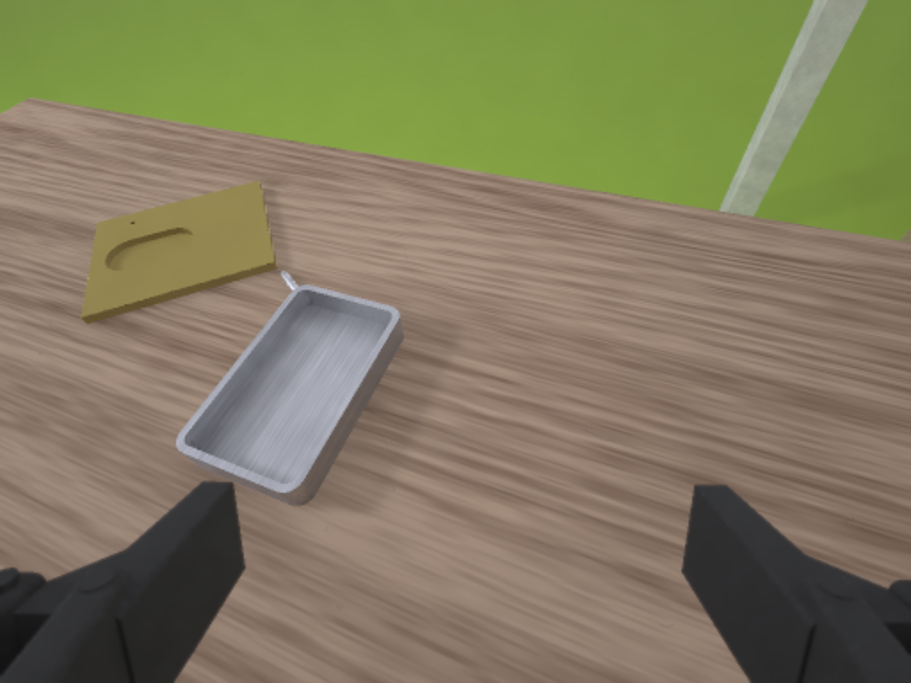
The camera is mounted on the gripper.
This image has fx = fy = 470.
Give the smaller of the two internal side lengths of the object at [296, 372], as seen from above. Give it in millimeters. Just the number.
96
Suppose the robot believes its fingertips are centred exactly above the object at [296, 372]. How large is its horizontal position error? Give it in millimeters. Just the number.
224
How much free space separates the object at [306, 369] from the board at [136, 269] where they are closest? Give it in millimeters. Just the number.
69
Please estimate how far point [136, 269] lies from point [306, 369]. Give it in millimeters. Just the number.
243
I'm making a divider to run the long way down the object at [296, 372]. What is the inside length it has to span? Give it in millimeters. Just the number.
161
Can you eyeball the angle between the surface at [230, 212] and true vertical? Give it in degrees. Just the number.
90
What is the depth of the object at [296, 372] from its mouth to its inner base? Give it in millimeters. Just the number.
22
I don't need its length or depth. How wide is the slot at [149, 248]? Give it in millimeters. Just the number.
51
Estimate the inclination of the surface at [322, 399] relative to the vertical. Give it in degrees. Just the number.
90
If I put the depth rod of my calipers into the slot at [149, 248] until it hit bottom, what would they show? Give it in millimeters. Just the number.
8
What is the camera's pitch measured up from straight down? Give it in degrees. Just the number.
38
